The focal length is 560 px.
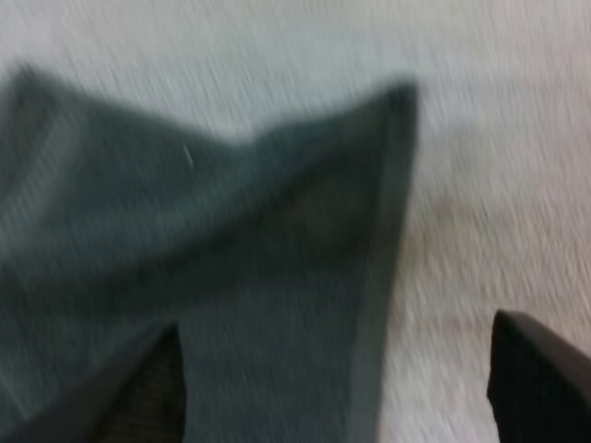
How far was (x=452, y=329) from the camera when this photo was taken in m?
0.25

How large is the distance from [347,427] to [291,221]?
0.325 feet

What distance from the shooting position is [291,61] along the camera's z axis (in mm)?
288

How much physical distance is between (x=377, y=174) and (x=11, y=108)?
21.5 centimetres

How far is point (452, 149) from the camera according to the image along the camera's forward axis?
26.0 cm

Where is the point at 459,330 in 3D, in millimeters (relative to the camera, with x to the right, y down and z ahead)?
(69, 44, 248)

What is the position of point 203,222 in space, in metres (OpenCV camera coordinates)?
(-0.050, -0.004, 0.283)

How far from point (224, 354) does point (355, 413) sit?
0.07m

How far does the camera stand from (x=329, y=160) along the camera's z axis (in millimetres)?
274

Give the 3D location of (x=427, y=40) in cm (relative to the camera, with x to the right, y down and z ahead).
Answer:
(6.0, -9.1, 27.2)

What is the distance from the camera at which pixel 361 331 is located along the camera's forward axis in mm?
258

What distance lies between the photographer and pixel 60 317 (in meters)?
0.30

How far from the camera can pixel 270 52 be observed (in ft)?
0.96

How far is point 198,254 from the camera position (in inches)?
11.16

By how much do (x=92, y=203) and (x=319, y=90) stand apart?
0.13 metres

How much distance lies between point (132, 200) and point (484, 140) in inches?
7.04

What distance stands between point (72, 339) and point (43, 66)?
156mm

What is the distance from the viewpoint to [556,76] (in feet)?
0.83
